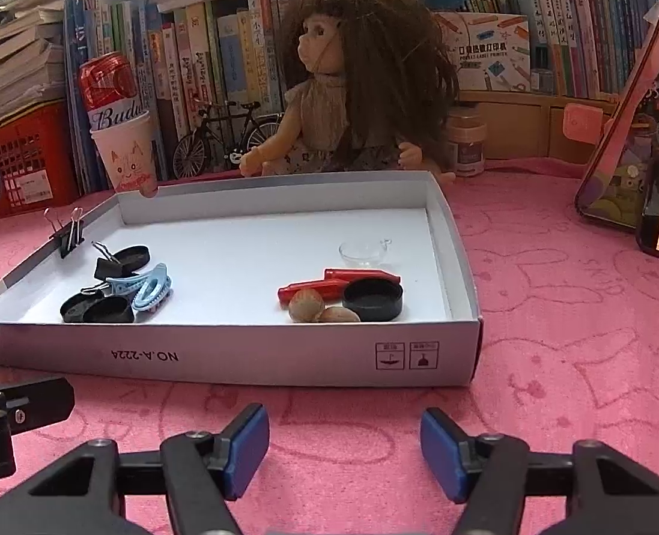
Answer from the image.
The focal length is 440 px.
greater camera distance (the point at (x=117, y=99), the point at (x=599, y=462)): point at (x=117, y=99)
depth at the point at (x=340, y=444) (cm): 16.7
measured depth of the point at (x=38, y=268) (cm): 29.4
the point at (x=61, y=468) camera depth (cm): 7.1
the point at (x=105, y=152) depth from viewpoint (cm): 48.3
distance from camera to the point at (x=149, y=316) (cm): 25.8
